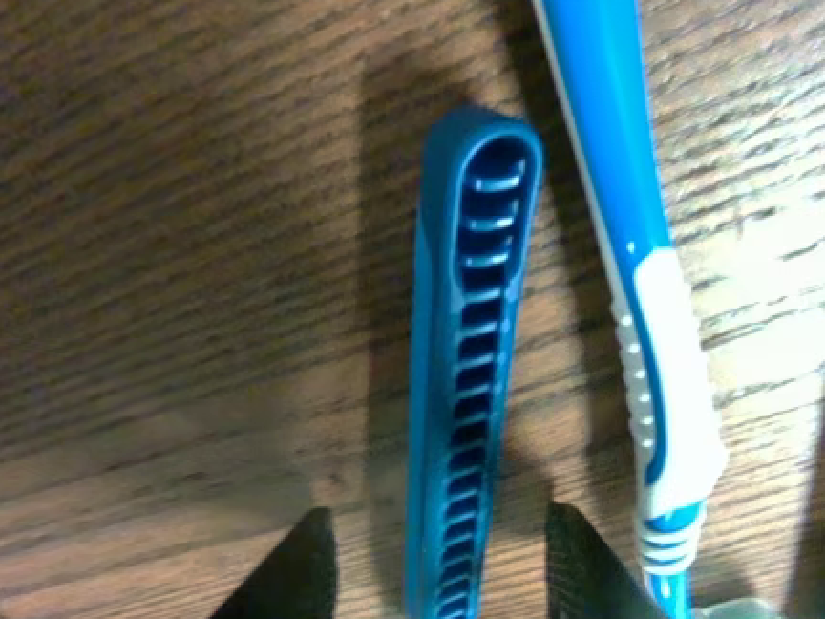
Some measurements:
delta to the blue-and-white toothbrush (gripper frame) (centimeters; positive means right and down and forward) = (1, -7, -1)
